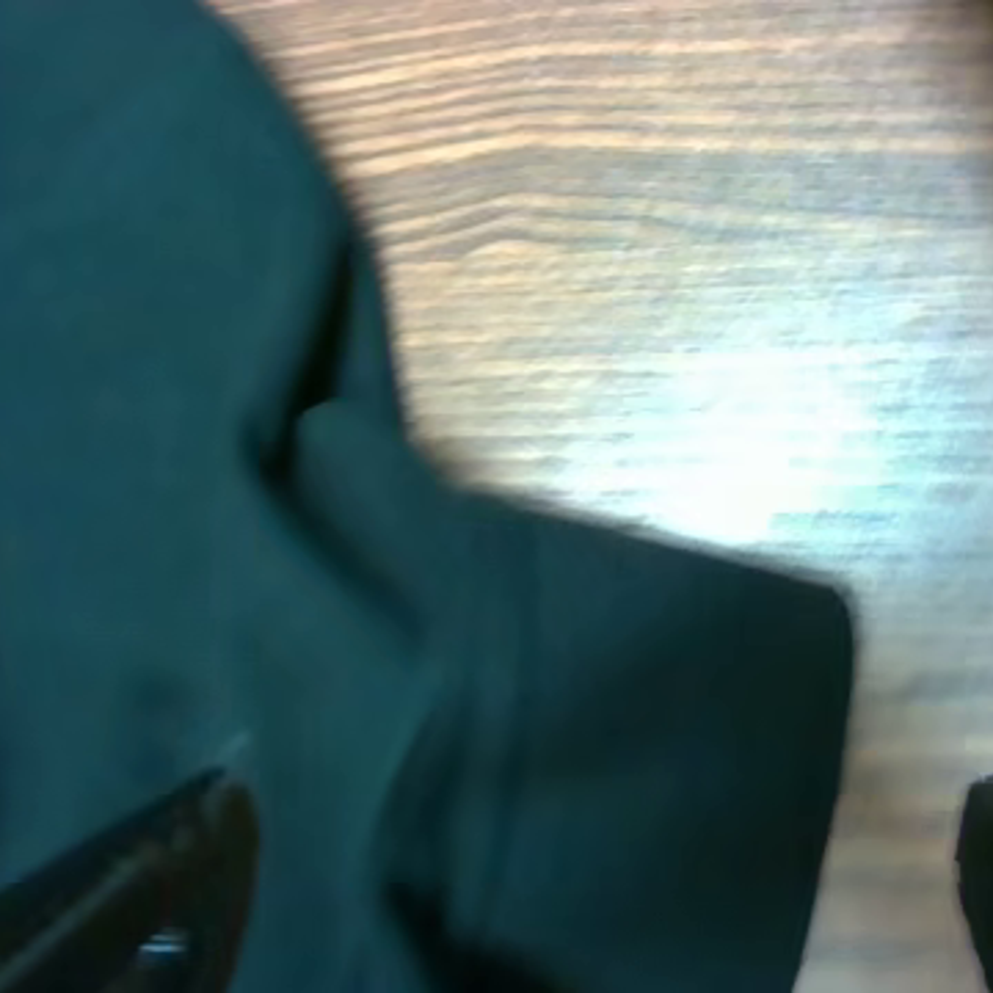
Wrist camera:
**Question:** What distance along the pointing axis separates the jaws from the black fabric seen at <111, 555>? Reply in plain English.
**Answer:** Looks like 3.6 in.

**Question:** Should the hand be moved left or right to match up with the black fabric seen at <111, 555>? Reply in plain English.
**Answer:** Left, as far as I can tell.

